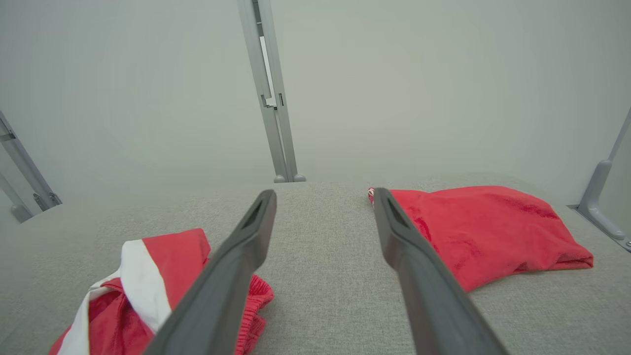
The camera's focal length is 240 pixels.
The estimated depth of the spot at <228, 274> from the camera is 68 mm.
How much farther the spot at <321, 129> is than the folded garment seen at <483, 231> from the camera: 456 mm.
Of the spot at <391, 338> and the spot at <566, 98>, nearest the camera position is the spot at <391, 338>.
Comparing how far the spot at <311, 56> and the spot at <250, 220> are from the camera, the farther is the spot at <311, 56>.
The distance from the camera to the spot at <292, 15> is 599 mm.
The segment joining the folded garment seen at <483, 231> and the spot at <391, 338> has a length of 164 mm.
